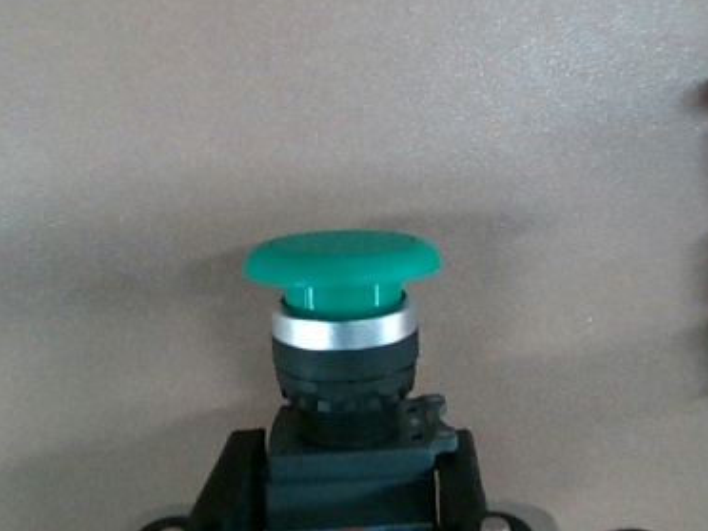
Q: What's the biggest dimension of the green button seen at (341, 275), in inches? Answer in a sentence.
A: The length of the green button seen at (341, 275) is about 1.4 inches.
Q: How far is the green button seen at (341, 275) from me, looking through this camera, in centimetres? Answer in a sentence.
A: The z-distance from the camera to the green button seen at (341, 275) is 13.6 centimetres.
